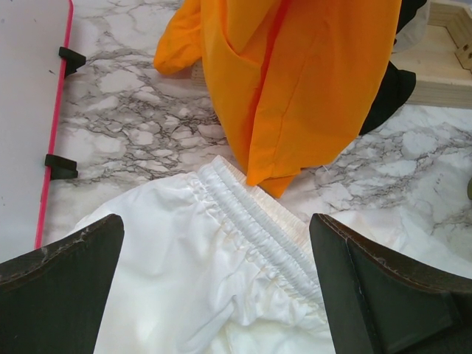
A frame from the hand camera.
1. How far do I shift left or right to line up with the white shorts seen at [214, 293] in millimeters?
9 mm to the left
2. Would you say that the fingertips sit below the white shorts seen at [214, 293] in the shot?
no
